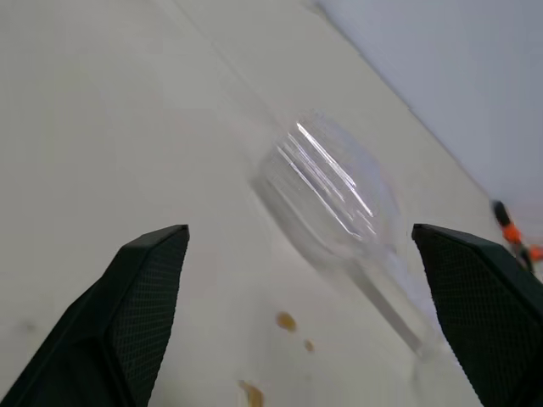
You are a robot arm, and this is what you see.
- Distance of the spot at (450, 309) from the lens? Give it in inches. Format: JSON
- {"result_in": 3}
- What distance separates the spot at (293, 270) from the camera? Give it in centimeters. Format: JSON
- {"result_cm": 23}
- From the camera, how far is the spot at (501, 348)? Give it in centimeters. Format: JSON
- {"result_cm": 6}
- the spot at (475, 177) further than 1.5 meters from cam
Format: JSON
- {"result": false}
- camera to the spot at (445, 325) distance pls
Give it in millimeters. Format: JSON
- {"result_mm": 84}
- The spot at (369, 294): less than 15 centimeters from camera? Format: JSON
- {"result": false}
